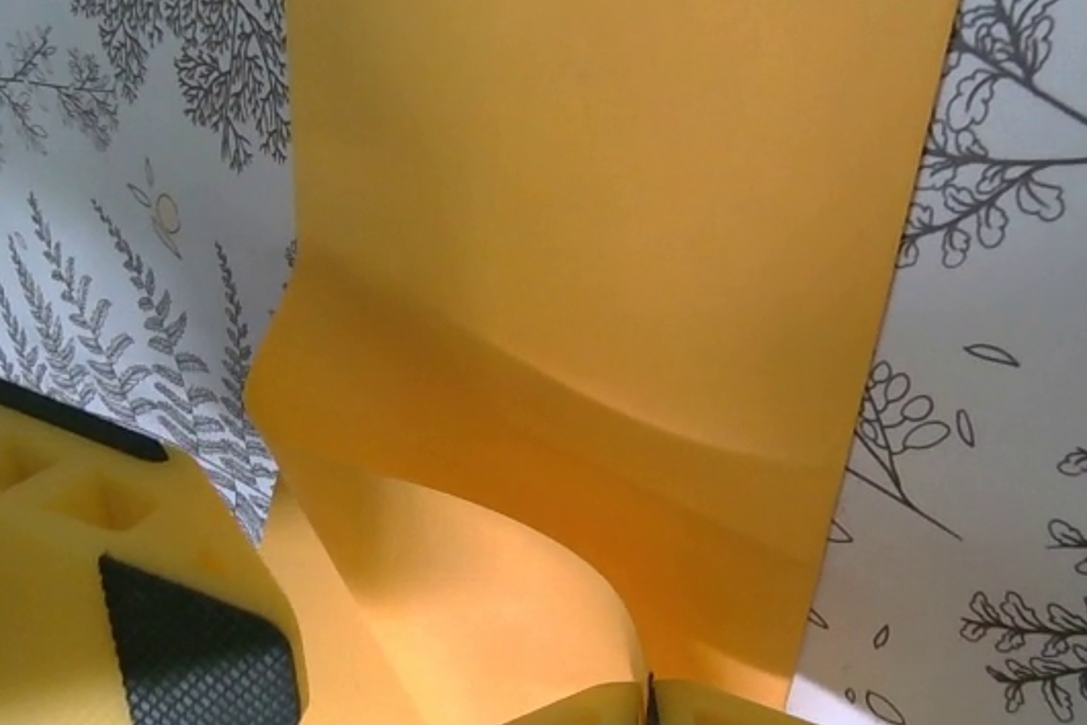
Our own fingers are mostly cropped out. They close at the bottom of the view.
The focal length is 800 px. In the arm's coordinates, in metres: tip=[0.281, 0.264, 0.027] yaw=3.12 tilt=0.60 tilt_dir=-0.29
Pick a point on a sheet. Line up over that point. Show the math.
Sheet: pixel (611, 187)
Going straight down, the gripper lands at: (708, 653)
Error right in the image ~ -0.013 m
Error up in the image ~ 0.059 m
Image right, in the arm's axes = (cos(yaw), sin(yaw)) = (cos(3.12), sin(3.12)) = (-1.000, 0.022)
Image up, in the arm's axes = (-sin(yaw), cos(yaw)) = (-0.022, -1.000)
Move = error right * image right + error up * image up = -0.013 * (-1.000, 0.022) + 0.059 * (-0.022, -1.000) = (0.012, -0.059) m
Goal = tip + move = (0.281, 0.264) + (0.012, -0.059) = (0.293, 0.205) m
Length of the move = sqrt(0.012**2 + (-0.059)**2) = 0.060 m
Lined up to begin with (within 0.02 m)? 0.060 >= 0.02, so no
